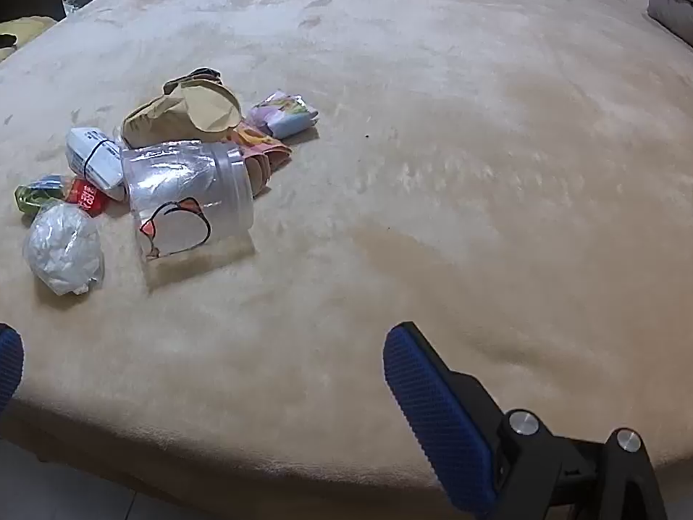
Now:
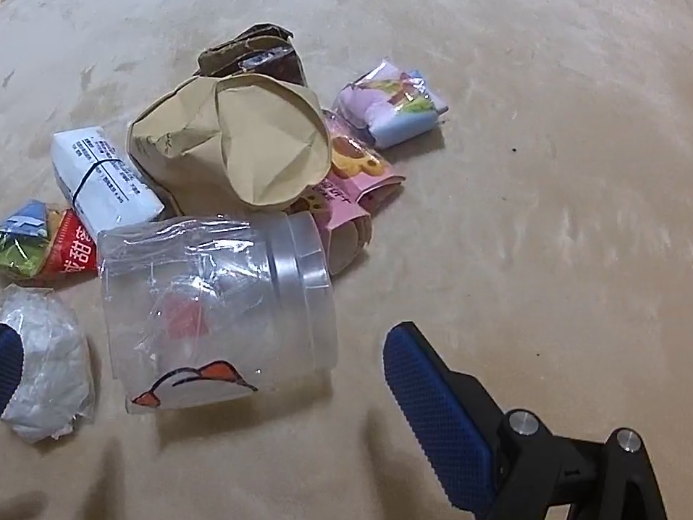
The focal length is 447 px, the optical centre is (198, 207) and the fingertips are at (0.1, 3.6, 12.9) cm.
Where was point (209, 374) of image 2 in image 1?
[184, 206]
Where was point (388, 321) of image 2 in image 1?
[286, 218]
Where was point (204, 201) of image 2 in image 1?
[176, 132]
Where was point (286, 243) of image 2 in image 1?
[222, 152]
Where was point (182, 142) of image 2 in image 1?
[163, 107]
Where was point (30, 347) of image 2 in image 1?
[67, 225]
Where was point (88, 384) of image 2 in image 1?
[99, 261]
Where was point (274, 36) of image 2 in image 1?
[209, 74]
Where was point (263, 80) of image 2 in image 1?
[205, 83]
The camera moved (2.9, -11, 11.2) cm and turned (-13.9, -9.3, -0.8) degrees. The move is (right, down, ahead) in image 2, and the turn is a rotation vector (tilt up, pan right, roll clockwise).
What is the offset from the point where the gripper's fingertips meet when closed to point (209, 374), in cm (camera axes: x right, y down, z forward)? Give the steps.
Match in image 1: (184, 206)
Lens distortion: small
With the camera's turn undone = (184, 206) rotated by (13.9, 9.3, 0.8) degrees = (259, 95)
Disparity in y = 95 − 374 = -279 px
Pixels from centre = 95 − 207 = -112 px
Depth = (focal length × move down − pixels from centre × move ahead) ÷ disparity = (447 × (-11) − (-112) × 11.2) ÷ (-279) = (-4917 − (-1254.4)) ÷ (-279) = -3662.6 ÷ (-279) = 13.1 cm
Right of the camera ≈ 0.3 cm
Down from the camera ≈ 5.2 cm
Offset = (right, down, depth) − fingertips = (0.3, 5.2, 13.1) − (0.1, 3.6, 12.9) = (0.2, 1.6, 0.2) cm
Would the fingertips close on that exact spot? maybe
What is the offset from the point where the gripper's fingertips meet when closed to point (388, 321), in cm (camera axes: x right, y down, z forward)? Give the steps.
Match in image 1: (286, 218)
Lens distortion: large, but it mostly cancels out here
With the camera's turn undone = (286, 218) rotated by (13.9, 9.3, 0.8) degrees = (369, 107)
Disparity in y = 107 − 321 = -214 px
Pixels from centre = 107 − 207 = -100 px
Depth = (focal length × move down − pixels from centre × move ahead) ÷ disparity = (447 × (-11) − (-100) × 11.2) ÷ (-214) = (-4917 − (-1120)) ÷ (-214) = -3797 ÷ (-214) = 17.7 cm
Right of the camera ≈ 8.3 cm
Down from the camera ≈ 5.0 cm
Offset = (right, down, depth) − fingertips = (8.3, 5.0, 17.7) − (0.1, 3.6, 12.9) = (8.2, 1.4, 4.8) cm
Would the fingertips close on that exact spot? no
